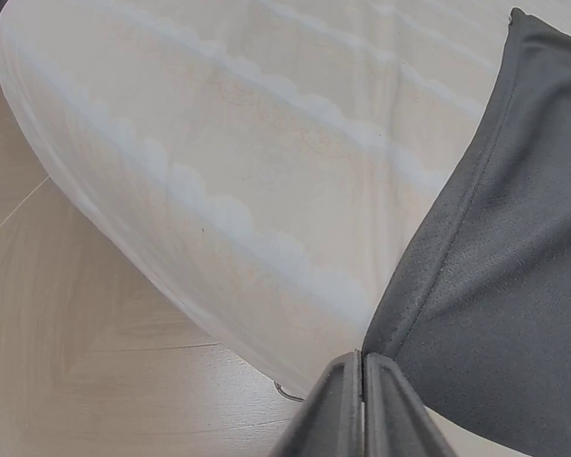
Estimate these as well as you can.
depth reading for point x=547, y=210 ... 5 inches.
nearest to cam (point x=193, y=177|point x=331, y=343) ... Point x=331, y=343.
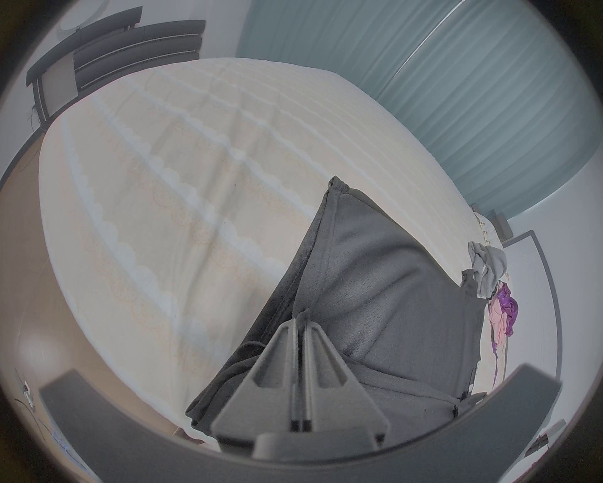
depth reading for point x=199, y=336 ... 4 inches.
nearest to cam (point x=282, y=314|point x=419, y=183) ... Point x=282, y=314.
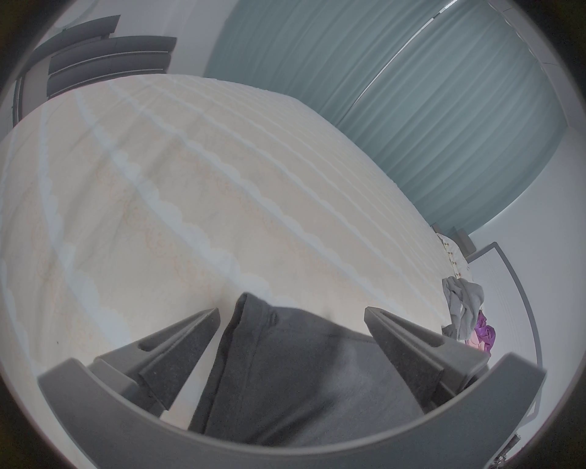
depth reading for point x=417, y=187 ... 45 inches.
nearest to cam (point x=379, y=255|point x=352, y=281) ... Point x=352, y=281.
